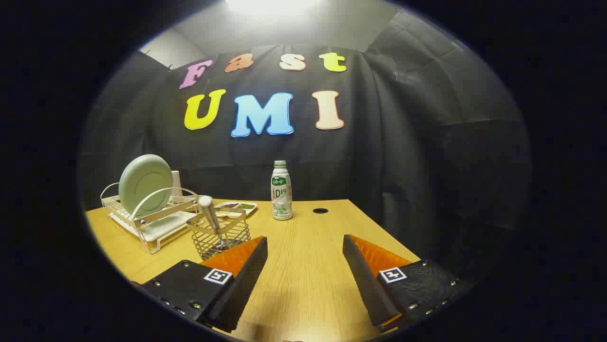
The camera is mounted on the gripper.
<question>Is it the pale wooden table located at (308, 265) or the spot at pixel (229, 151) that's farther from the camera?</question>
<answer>the spot at pixel (229, 151)</answer>
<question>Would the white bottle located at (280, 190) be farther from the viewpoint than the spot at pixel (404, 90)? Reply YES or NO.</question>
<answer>NO</answer>
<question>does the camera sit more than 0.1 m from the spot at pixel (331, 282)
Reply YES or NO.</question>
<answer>YES</answer>
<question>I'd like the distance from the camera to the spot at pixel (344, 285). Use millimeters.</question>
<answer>~141 mm</answer>
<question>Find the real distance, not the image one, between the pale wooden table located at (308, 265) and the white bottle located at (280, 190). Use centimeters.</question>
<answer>~28.4 cm</answer>
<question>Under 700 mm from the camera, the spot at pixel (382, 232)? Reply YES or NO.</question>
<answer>YES</answer>
